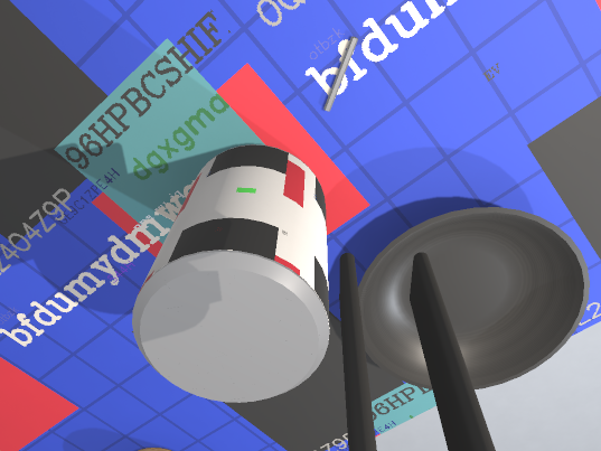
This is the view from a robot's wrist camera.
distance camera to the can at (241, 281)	17.4cm
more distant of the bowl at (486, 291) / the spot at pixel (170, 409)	the spot at pixel (170, 409)
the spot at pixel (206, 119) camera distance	26.0cm
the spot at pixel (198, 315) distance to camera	18.2cm
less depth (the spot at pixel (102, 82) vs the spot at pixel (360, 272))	the spot at pixel (102, 82)
